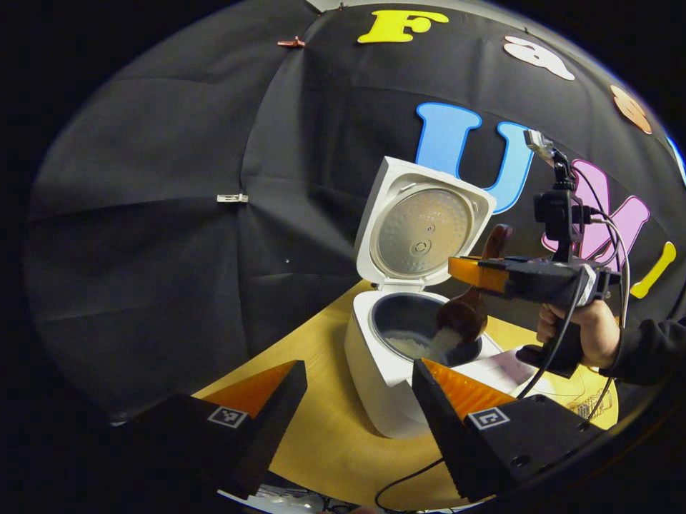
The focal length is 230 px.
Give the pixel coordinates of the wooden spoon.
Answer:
(464, 314)

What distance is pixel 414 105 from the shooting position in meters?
0.450

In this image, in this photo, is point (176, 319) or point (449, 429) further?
point (176, 319)

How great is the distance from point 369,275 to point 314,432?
316 millimetres

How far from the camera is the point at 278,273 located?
2.597ft

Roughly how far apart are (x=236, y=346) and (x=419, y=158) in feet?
3.047

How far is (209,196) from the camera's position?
0.532m

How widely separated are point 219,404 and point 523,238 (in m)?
0.677

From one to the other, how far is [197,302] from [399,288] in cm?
58.3

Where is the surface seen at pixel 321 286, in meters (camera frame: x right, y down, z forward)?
(-0.080, 0.126, 0.854)

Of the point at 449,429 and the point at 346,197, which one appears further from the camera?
the point at 346,197

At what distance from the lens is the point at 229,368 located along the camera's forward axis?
0.723m

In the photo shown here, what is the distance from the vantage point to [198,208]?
51.7 centimetres

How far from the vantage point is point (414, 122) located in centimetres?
47.7

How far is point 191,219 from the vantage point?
0.511 m

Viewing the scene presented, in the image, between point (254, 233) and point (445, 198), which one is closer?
point (445, 198)

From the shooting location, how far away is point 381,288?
433 millimetres

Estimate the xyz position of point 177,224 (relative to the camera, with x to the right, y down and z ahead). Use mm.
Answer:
(-431, -99, 477)
